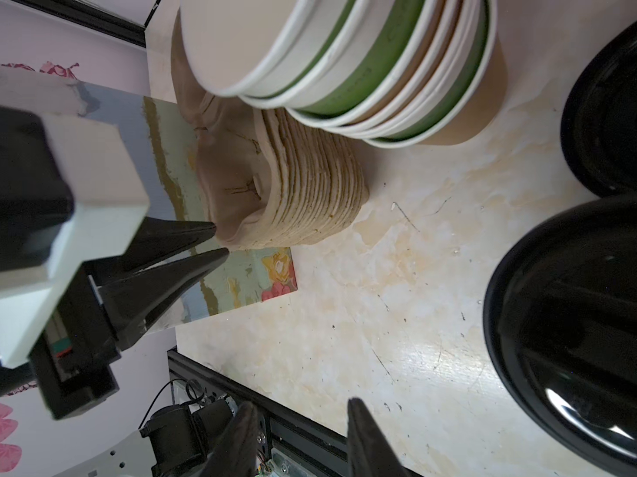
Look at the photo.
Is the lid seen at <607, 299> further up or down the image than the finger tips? up
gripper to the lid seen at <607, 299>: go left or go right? right
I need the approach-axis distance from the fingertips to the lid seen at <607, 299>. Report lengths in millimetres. 11
